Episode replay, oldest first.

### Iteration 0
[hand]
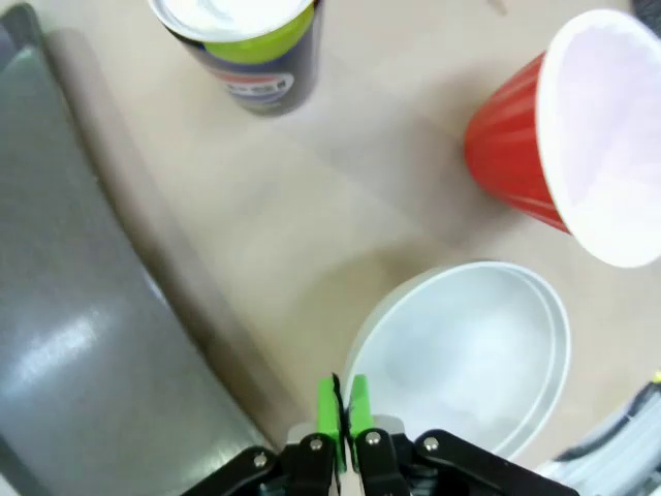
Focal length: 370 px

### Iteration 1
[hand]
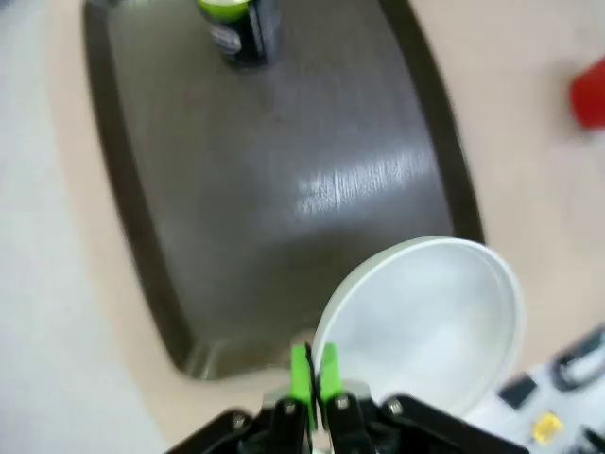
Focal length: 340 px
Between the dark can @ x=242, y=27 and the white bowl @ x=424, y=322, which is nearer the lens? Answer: the white bowl
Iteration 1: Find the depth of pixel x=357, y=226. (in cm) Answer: ~27.9 cm
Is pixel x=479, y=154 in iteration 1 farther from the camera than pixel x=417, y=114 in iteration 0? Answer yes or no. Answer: yes
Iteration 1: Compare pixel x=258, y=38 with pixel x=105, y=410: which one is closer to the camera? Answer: pixel x=258, y=38
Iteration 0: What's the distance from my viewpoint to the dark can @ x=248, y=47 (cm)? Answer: ~8.4 cm
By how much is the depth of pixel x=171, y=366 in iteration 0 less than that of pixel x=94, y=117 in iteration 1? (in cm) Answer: 3.3 cm
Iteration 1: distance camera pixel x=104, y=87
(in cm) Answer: ~23.6 cm
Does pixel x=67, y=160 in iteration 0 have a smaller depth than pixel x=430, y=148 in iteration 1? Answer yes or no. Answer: yes
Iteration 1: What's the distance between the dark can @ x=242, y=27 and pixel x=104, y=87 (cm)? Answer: ~13.1 cm
